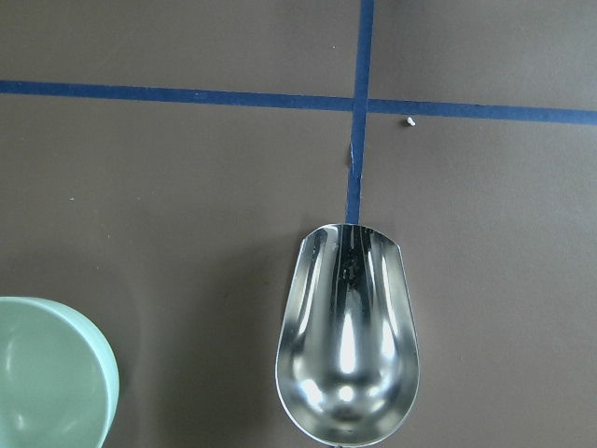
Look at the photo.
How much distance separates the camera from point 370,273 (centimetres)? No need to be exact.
About 31 cm from the camera.
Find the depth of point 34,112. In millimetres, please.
Its depth is about 329 mm.
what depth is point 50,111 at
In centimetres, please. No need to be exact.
The depth is 33 cm.
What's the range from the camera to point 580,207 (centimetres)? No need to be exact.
That's 32 cm.
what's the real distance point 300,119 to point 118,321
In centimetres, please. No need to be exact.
~21 cm
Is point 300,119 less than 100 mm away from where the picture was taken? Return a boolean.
False
